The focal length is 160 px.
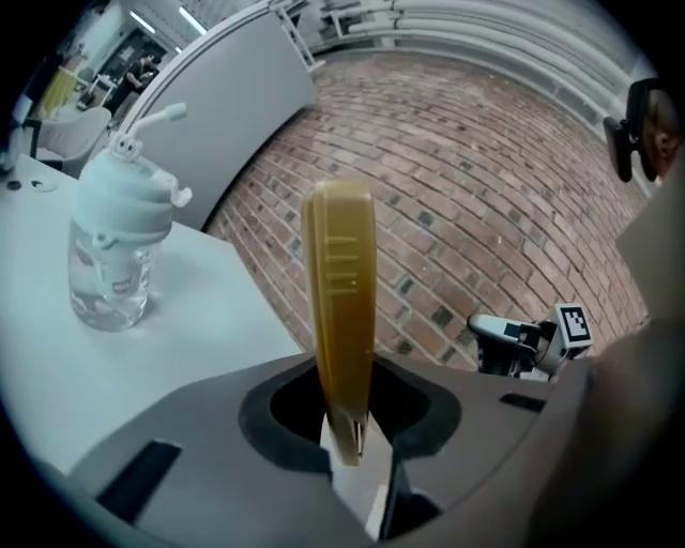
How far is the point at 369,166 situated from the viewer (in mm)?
471

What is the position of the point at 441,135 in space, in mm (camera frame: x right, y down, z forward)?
(336, -473, 406)

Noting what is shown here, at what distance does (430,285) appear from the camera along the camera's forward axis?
36.2 cm

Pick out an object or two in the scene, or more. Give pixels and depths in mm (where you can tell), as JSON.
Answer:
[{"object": "yellow calculator", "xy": [340, 288], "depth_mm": 67}, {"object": "clear drinking bottle", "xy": [118, 252]}, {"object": "brick wall", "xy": [460, 193], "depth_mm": 366}, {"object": "white desk", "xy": [204, 321], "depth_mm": 178}]

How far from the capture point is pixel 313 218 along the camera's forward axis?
6.2 centimetres

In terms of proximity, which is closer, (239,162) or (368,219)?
(368,219)

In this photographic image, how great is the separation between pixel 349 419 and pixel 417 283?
0.346 meters

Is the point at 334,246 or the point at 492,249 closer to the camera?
the point at 334,246

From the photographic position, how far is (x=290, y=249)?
1.680ft

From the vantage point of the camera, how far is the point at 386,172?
1.468ft

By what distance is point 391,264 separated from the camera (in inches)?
15.80

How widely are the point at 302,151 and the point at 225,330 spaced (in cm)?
72.4

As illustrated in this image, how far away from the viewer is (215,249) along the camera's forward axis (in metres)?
0.337

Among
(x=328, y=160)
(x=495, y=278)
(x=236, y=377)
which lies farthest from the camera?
(x=328, y=160)

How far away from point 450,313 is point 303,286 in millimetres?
399

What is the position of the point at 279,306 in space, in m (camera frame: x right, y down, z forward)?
(-0.204, 0.109, 0.490)

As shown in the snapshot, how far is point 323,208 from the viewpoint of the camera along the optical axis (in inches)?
2.38

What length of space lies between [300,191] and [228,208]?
465 millimetres
